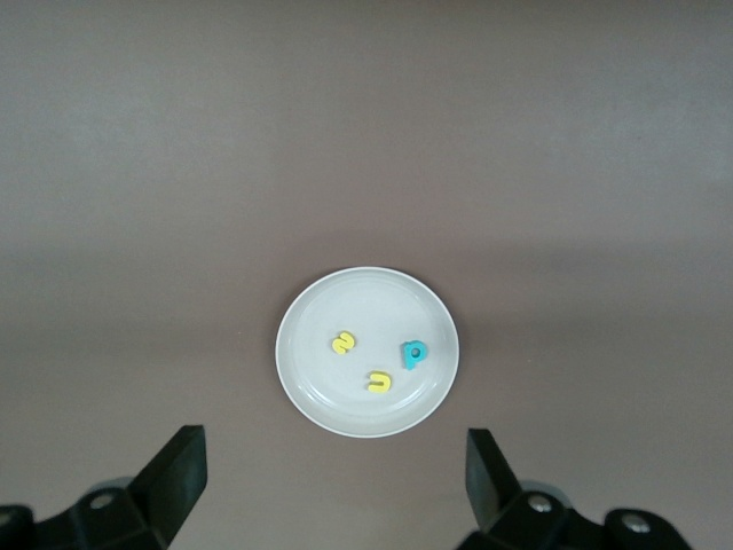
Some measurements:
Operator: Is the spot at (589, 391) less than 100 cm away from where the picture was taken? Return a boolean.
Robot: true
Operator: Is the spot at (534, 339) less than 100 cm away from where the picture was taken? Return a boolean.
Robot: true
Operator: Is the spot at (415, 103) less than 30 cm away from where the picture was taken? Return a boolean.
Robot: false
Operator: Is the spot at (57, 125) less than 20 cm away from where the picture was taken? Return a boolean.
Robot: false
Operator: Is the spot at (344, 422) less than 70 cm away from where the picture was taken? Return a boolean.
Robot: true
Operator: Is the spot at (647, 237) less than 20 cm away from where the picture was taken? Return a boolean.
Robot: false
